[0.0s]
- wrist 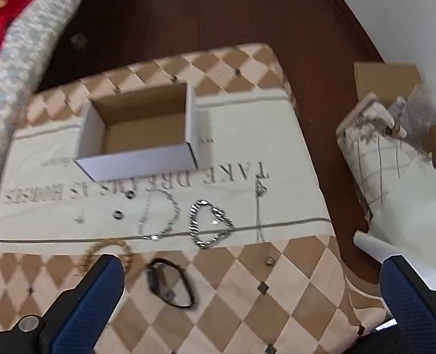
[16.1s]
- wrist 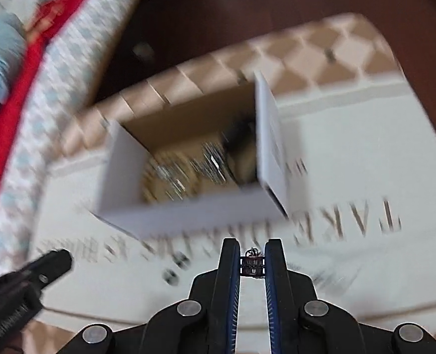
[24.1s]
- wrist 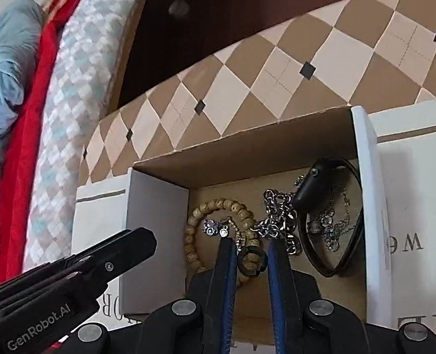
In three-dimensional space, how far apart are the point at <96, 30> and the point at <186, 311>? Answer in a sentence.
I'd say 28.5 inches.
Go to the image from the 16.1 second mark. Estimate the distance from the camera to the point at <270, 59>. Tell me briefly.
15.2 inches or so.
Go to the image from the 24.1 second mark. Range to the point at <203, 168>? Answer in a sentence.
It's roughly 9.4 inches from the lens.
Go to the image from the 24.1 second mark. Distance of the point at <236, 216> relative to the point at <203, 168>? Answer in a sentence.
I get 1.9 inches.
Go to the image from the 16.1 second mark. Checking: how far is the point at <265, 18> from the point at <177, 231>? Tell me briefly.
About 46.3 inches apart.
